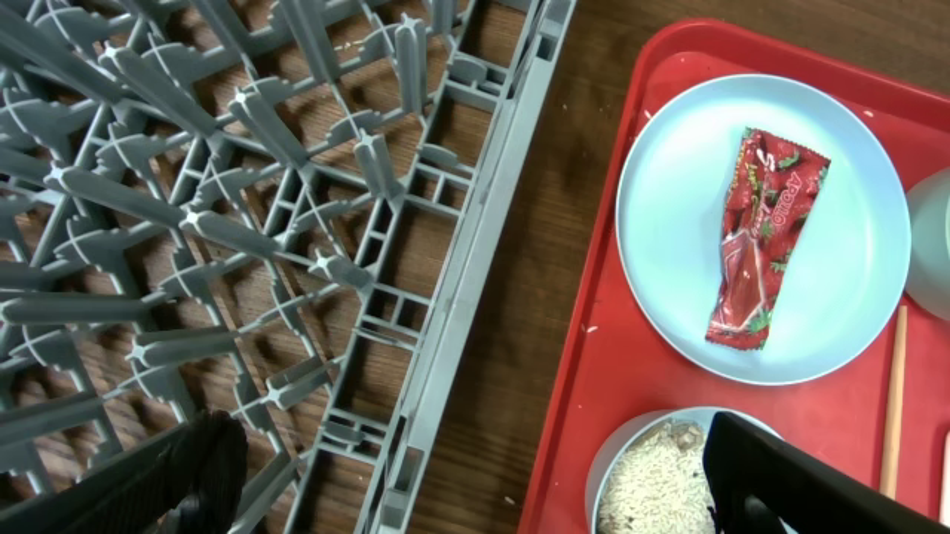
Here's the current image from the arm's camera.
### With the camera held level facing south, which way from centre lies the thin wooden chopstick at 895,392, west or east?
west

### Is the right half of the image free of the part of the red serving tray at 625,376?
no

